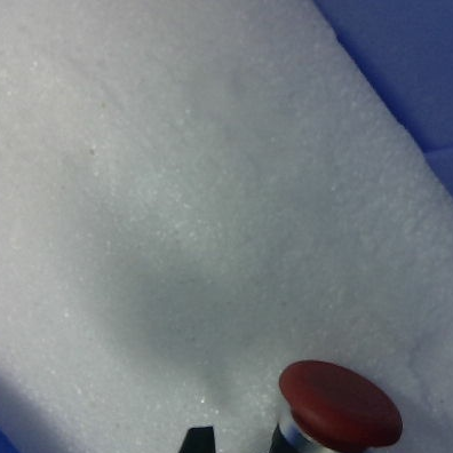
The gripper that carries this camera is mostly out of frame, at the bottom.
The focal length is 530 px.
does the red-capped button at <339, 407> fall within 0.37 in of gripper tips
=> No
